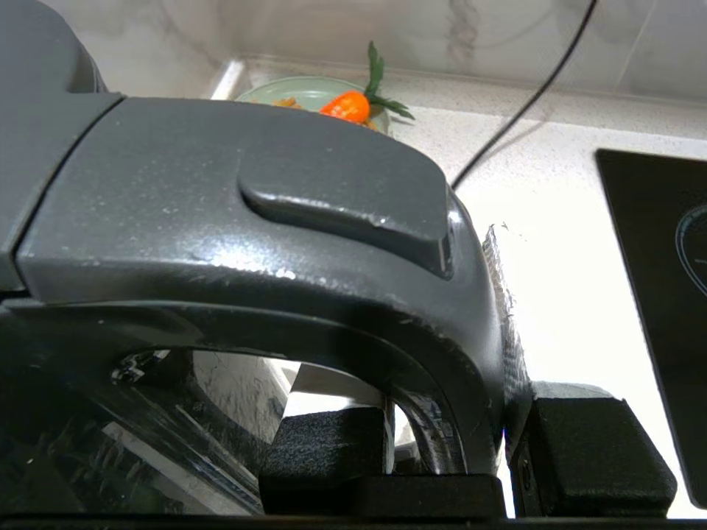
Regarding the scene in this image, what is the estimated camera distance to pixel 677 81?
58.0 centimetres

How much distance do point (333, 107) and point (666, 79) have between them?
0.427 m

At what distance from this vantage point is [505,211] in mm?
539

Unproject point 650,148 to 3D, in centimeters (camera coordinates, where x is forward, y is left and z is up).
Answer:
(60.9, -39.8, 15.7)

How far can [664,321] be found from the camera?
1.443 ft

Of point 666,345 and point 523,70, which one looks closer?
point 666,345

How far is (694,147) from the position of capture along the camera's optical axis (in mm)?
609

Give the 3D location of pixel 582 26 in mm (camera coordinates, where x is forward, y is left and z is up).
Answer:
(552, -275, 286)

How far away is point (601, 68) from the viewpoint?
57.8 cm

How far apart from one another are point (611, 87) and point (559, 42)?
3.64 inches

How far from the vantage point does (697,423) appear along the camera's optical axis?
37.6 cm

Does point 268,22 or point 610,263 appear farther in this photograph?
point 268,22

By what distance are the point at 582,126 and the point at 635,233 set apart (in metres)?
0.195

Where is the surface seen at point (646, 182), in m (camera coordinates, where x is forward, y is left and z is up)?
(0.565, -0.365, 0.102)

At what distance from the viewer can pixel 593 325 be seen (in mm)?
441

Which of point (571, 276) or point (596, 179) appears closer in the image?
point (571, 276)

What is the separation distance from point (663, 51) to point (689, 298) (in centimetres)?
31.4

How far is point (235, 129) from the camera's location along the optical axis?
2.90 inches

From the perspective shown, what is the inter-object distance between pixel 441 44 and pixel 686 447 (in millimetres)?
513

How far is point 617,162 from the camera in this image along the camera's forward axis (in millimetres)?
589

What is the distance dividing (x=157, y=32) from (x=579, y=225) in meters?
0.486
